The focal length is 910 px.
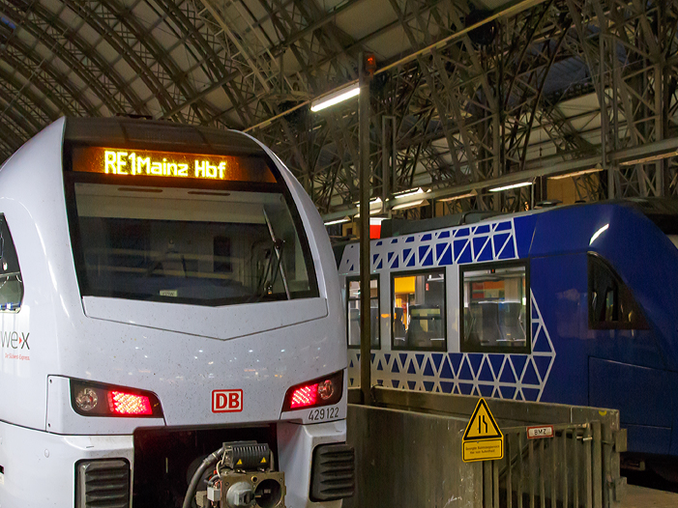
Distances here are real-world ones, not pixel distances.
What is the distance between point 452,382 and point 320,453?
684 cm

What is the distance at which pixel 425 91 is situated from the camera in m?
25.7

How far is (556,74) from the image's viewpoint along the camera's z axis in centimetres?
3063

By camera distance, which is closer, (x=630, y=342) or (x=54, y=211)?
(x=54, y=211)

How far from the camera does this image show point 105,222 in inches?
225

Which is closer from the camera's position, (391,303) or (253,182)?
(253,182)

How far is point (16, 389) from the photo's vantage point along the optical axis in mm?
5542

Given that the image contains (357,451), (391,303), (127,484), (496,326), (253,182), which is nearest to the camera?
(127,484)

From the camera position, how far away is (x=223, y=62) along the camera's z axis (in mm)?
27914

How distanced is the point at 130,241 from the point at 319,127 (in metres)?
22.4

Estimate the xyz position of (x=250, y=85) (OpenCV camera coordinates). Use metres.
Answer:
(-2.51, -4.79, 26.03)

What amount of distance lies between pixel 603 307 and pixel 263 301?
552 cm

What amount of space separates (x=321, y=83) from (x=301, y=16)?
180cm

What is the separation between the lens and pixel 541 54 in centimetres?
2385

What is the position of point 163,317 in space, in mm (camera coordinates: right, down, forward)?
(-1052, 381, 5404)

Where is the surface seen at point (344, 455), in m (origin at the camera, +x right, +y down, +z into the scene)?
(0.04, 1.30, 5.81)

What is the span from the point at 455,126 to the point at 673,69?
7933 mm

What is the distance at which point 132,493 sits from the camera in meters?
5.58

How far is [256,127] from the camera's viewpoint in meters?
25.3

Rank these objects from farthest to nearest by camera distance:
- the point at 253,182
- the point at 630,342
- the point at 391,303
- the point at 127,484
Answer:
the point at 391,303, the point at 630,342, the point at 253,182, the point at 127,484

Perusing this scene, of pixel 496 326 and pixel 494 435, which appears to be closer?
pixel 494 435

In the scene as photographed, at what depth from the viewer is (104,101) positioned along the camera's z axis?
111 feet

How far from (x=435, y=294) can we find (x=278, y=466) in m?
7.25
